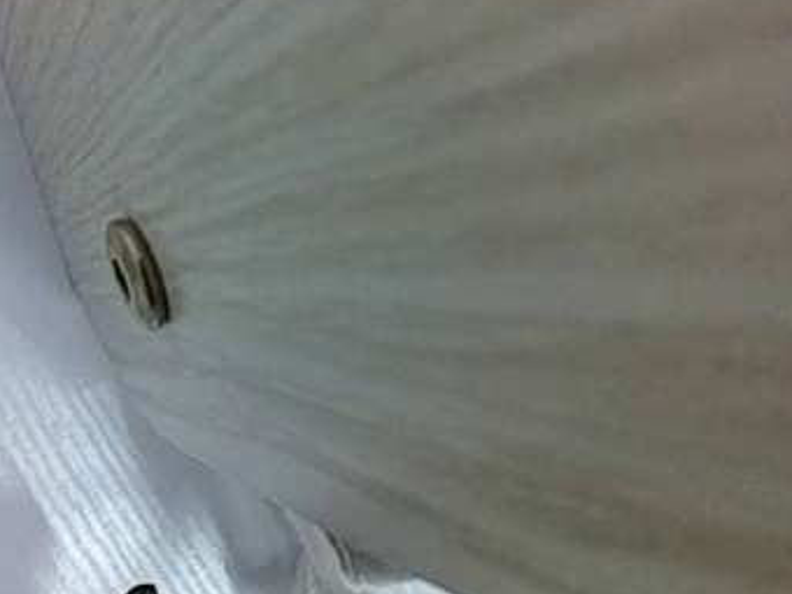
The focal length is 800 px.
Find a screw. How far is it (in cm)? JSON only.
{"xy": [138, 273], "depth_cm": 7.5}
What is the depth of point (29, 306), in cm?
12.1
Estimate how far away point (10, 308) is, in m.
0.119
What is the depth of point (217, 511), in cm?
13.4
